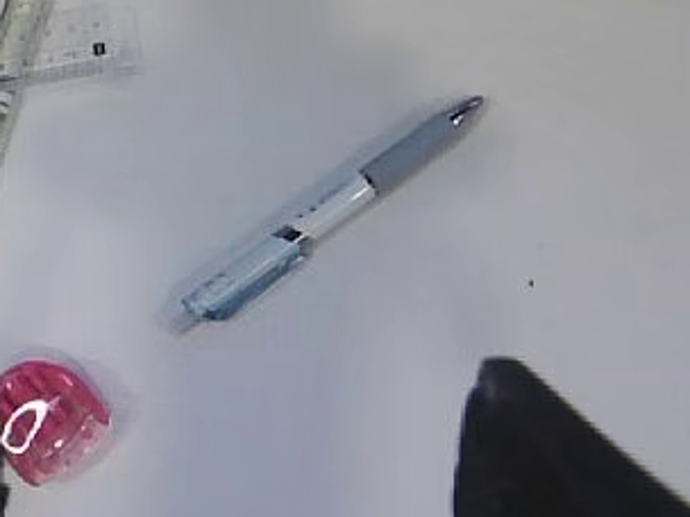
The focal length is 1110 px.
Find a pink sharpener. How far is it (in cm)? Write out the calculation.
Location: (53, 418)
Endpoints: (14, 368), (78, 464)
Apparent span = √((78 - 14)² + (464 - 368)²) = 115 px
Actual span ≈ 4.2 cm
Depth = focal length · actual span / apparent span = 1110 · 4.2 / 115 = 40.5 cm
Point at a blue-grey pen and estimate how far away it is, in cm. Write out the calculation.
Location: (280, 250)
Endpoints: (182, 325), (482, 100)
Apparent span = √((482 - 182)² + (325 - 100)²) = 375 px
Actual span ≈ 14.2 cm
Depth = focal length · actual span / apparent span = 1110 · 14.2 / 375 = 42.0 cm
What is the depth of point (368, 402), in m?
0.41
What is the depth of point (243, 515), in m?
0.40
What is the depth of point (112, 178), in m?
0.44
